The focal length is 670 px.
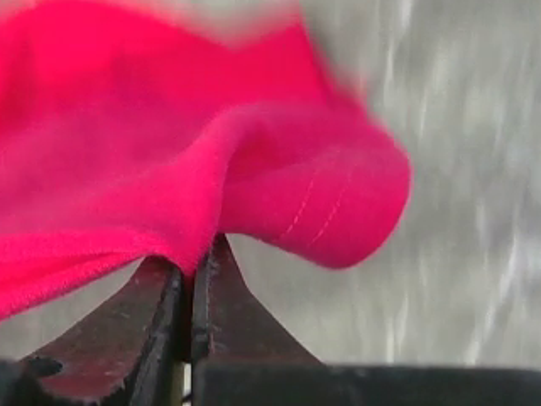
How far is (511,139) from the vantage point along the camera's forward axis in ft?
1.333

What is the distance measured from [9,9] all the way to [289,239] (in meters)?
0.293

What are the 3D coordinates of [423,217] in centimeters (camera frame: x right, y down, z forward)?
(9.2, 0.8, 41.0)

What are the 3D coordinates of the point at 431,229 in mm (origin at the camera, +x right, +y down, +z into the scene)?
(96, 15, 409)

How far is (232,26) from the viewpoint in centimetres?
42.0

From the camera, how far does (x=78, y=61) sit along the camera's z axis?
1.384 ft

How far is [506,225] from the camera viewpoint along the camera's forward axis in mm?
406

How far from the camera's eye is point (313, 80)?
41.1 centimetres

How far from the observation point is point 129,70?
16.55 inches

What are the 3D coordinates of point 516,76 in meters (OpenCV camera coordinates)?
(0.147, -0.076, 0.406)

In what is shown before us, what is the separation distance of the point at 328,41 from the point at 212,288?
1.091 ft

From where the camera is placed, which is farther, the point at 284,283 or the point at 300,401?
the point at 284,283

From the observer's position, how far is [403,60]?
0.412 metres

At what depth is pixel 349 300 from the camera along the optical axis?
41.3cm

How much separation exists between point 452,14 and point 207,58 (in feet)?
0.505

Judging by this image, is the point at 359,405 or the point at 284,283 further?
the point at 284,283

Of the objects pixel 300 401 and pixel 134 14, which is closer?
pixel 300 401

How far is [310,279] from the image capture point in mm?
415

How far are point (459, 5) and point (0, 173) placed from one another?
0.300 m

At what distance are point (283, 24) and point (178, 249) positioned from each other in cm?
31.5

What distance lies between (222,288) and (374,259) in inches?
12.35
